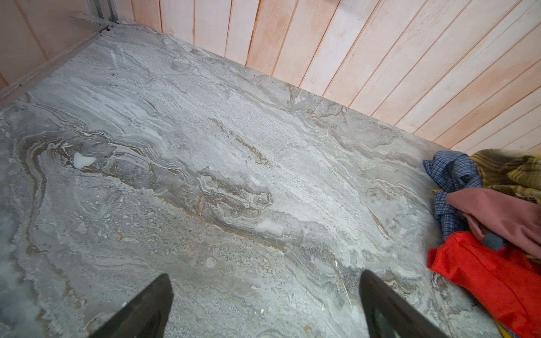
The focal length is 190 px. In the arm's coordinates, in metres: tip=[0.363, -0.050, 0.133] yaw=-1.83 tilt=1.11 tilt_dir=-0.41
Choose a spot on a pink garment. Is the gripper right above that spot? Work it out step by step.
Pink garment: at (489, 214)
Where the gripper would land: (227, 301)
Error right in the picture ≈ 0.356 m
Error up in the picture ≈ 0.097 m
Picture right, in the arm's axes = (cos(yaw), sin(yaw)) = (cos(-1.83), sin(-1.83)) = (-0.256, -0.967)
Picture up, in the arm's axes = (-sin(yaw), cos(yaw)) = (0.967, -0.256)
Move = error right * picture right + error up * picture up = 0.356 * (-0.256, -0.967) + 0.097 * (0.967, -0.256) = (0.003, -0.369) m
New position = tip + move = (0.363, -0.050) + (0.003, -0.369) = (0.366, -0.419) m
Distance to move = sqrt(0.003^2 + (-0.369)^2) = 0.369 m
Lined up (within 0.02 m)? 0.369 >= 0.02, so no
